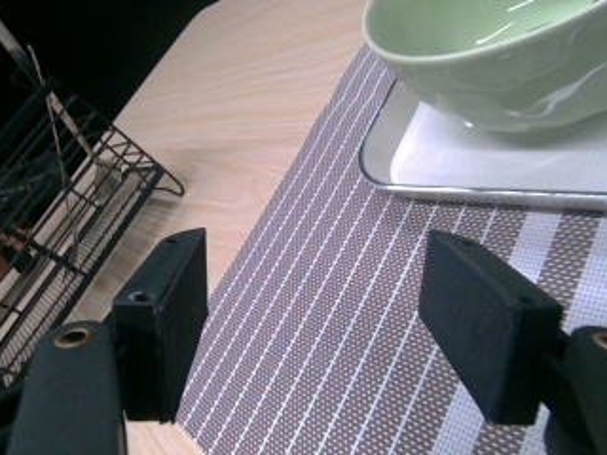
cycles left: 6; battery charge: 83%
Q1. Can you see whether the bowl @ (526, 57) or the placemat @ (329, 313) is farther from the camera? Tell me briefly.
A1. The placemat is farther.

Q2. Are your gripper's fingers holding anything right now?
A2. No, there is nothing between my gripper's fingers.

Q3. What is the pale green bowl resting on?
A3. The pale green bowl is resting on a white tray with a dark rim.

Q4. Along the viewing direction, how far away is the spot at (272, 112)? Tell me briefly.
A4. About 33.7 cm.

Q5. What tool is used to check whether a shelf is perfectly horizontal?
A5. A spirit level

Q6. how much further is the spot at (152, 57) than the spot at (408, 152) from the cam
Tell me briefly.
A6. By about 103.4 cm.

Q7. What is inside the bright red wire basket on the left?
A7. The wire basket is black rather than red, and I can't clearly make out what is inside it.

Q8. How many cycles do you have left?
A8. 6 cycles

